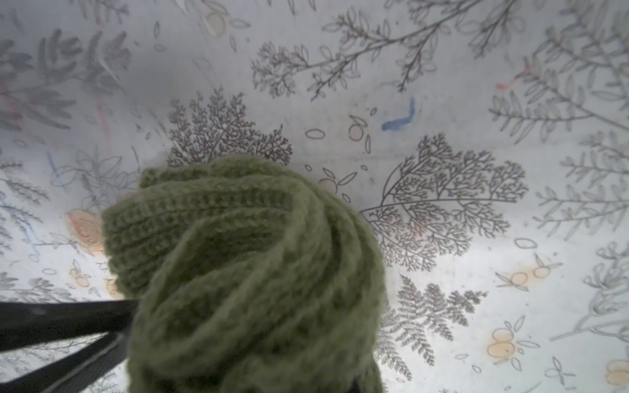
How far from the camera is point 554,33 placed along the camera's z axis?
0.08 metres

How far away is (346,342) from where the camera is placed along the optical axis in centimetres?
7.5

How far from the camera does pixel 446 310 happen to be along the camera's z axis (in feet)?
0.41

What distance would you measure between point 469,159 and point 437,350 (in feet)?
0.33

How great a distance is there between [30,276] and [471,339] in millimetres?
277

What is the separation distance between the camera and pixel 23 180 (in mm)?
141

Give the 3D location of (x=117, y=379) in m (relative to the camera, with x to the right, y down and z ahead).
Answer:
(-0.157, 0.137, 0.203)

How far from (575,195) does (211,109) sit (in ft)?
0.49

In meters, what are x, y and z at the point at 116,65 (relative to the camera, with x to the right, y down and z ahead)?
(-0.083, -0.051, 0.109)

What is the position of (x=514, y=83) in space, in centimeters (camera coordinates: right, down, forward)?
(7.0, -3.6, 8.7)

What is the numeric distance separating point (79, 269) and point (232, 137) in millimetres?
140

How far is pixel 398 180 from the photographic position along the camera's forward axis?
0.347 ft

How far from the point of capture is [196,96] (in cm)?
10.8

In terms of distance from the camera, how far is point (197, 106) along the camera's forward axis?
10.9 cm

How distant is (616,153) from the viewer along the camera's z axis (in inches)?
3.50

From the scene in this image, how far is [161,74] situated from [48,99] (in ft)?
0.20

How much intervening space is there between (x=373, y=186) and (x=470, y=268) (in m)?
0.06

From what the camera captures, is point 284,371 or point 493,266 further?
point 493,266

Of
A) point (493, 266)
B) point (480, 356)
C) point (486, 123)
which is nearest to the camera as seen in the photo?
point (486, 123)

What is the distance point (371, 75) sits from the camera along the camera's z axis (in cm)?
9.4

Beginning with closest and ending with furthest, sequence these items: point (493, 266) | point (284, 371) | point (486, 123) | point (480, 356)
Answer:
point (284, 371) → point (486, 123) → point (493, 266) → point (480, 356)

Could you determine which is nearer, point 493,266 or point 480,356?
point 493,266

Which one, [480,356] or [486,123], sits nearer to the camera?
[486,123]
